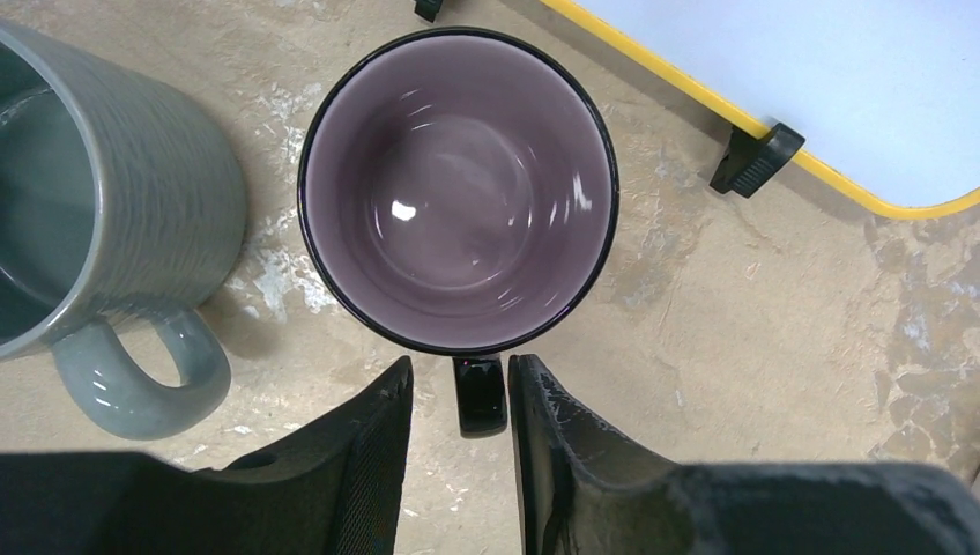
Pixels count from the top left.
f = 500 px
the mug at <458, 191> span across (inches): 3
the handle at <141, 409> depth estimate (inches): 6
